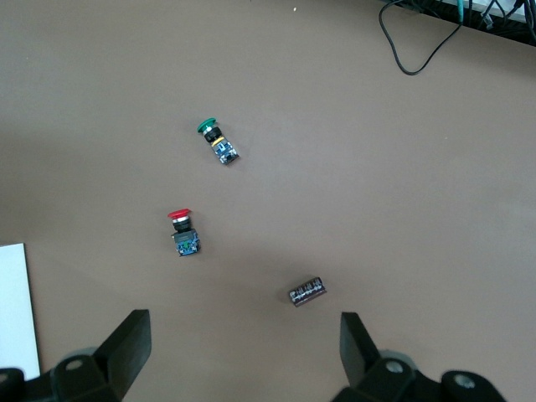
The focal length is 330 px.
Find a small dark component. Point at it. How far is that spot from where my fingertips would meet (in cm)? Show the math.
Where the fingertips would meet: at (248, 320), depth ~ 16.4 cm
Small dark component: at (311, 289), depth ~ 56.2 cm
Forward = object depth - fingertip depth = 56.2 - 16.4 = 39.8 cm
Right of the fingertips ~ 8.3 cm
Down from the fingertips ~ 9.1 cm
Total distance = sqrt(forward**2 + right**2 + down**2) = sqrt(39.8**2 + 8.3**2 + 9.1**2) = 41.7 cm
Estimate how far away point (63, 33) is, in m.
0.580
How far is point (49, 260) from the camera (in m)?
0.594
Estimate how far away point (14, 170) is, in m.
0.591
